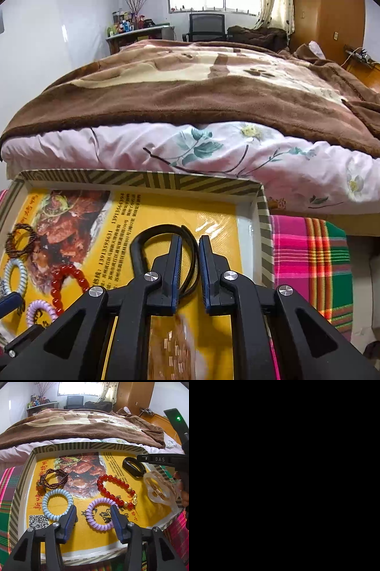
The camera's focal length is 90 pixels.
From the camera's point of view, which is nearer: the surface at x=83, y=547 or the surface at x=113, y=447?
Answer: the surface at x=83, y=547
Tell me which of the surface at x=139, y=482 and the surface at x=31, y=486 sits nearer to the lens.
Answer: the surface at x=31, y=486
What distance separates the yellow-lined tray near x=80, y=446 from the camera?
Answer: 22.0 cm
quick q: the surface at x=132, y=430 under 100 cm from the cam?
Answer: yes
Give me the depth of the surface at x=20, y=500.
Answer: 10.8 cm
